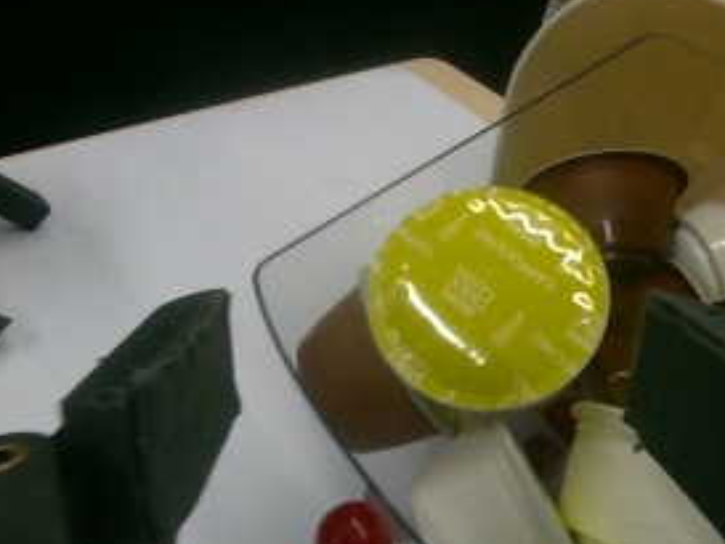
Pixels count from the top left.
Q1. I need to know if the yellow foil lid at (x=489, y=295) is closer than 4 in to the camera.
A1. no

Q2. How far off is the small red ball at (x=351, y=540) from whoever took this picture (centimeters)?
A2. 12.0 cm

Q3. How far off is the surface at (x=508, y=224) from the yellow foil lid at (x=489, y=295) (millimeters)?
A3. 18 mm

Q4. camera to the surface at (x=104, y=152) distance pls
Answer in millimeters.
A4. 419 mm

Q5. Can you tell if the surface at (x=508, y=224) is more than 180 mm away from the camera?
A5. no

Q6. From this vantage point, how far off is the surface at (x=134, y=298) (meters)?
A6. 0.324 m

